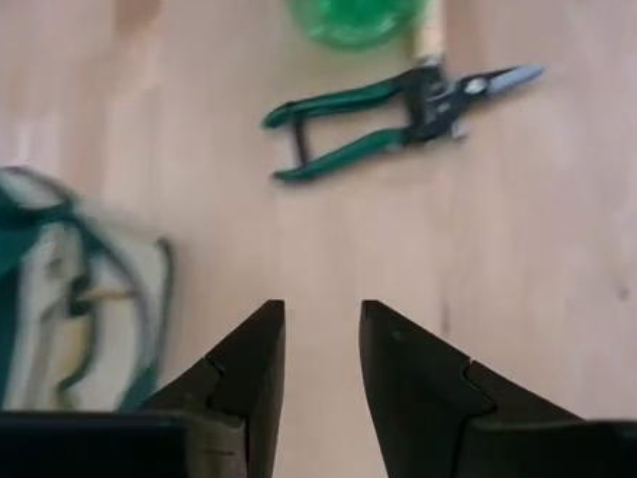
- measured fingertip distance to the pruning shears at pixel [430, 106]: 22.1 centimetres
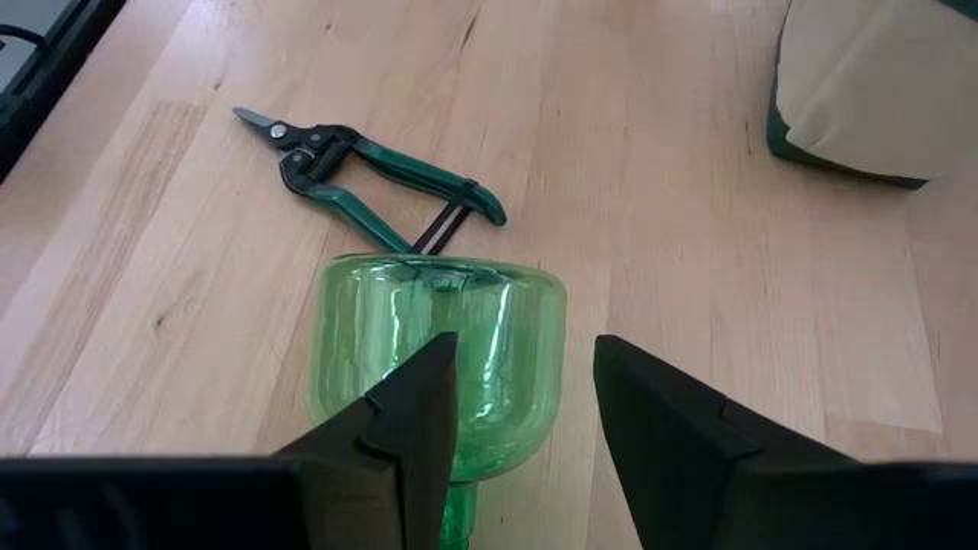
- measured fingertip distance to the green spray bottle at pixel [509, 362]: 2.4 centimetres
